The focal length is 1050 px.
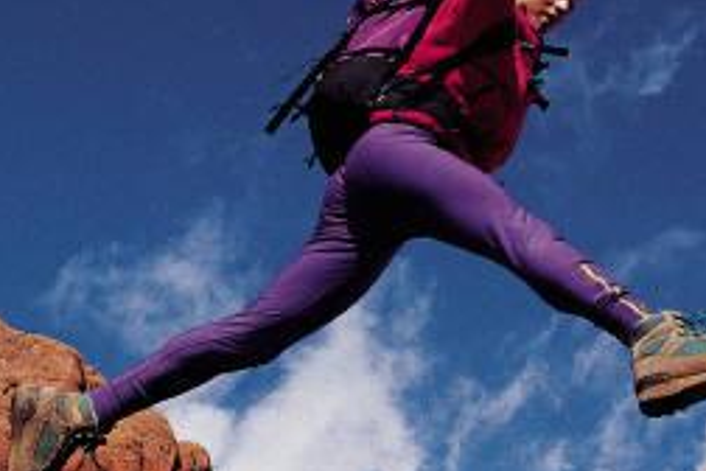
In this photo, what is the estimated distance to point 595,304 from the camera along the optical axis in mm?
4208

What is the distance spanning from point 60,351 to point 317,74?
4.50 metres

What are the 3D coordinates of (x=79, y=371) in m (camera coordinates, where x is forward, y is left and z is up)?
(9.61, 2.33, -1.18)

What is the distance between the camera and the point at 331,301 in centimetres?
580

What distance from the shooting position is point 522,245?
4541 mm

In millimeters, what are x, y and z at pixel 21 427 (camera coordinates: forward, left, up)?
(7389, 2164, -1275)

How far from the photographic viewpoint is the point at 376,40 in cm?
568

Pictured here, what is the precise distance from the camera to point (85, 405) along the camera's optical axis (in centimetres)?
676

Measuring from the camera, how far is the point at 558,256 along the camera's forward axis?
14.5 feet

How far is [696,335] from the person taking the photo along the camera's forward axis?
384 cm

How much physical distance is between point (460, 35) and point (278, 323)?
6.09ft

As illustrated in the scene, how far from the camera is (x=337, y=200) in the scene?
5.60 metres

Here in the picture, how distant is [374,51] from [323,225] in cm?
96

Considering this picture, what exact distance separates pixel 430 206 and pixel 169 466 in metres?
5.31

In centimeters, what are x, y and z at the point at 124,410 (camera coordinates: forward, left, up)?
(641, 131, -102)

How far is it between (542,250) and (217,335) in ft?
7.08

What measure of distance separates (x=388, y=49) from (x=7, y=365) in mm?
4734

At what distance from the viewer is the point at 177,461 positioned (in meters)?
9.70
